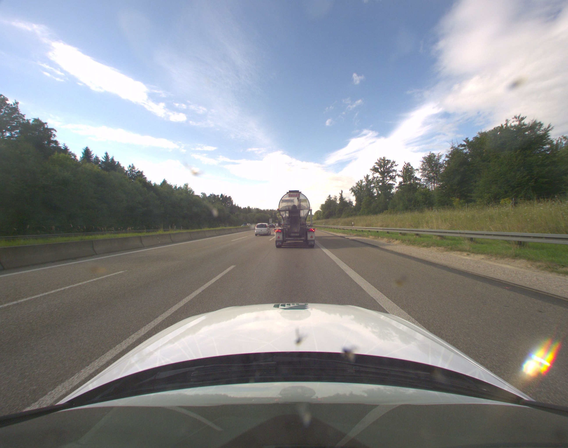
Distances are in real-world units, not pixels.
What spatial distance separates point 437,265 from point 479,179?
4735 cm

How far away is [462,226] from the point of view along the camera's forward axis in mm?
13720

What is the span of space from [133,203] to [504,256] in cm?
5139

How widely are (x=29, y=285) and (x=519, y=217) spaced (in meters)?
19.3

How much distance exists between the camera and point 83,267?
7887mm

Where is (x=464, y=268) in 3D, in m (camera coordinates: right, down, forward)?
(5.41, 1.39, 6.53)

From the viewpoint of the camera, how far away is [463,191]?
145ft

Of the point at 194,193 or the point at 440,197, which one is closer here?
the point at 440,197

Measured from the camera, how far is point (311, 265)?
747cm

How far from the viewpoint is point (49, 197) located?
1075 inches

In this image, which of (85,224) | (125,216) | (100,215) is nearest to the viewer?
(85,224)

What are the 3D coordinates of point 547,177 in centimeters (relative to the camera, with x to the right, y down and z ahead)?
(3921, -672, 3214)

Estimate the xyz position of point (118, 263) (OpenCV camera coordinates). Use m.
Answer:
(-6.97, 1.63, 8.73)

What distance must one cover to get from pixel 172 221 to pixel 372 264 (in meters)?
58.7

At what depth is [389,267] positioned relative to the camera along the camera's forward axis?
273 inches

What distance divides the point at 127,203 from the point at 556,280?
52322 millimetres

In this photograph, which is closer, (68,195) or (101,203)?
(68,195)

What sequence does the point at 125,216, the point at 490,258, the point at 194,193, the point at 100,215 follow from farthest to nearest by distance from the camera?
the point at 194,193 → the point at 125,216 → the point at 100,215 → the point at 490,258

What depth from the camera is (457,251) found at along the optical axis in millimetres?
9240

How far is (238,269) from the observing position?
7.09 meters

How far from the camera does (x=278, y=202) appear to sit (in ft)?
43.2

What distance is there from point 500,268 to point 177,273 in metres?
9.86

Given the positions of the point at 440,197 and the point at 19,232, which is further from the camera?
the point at 440,197
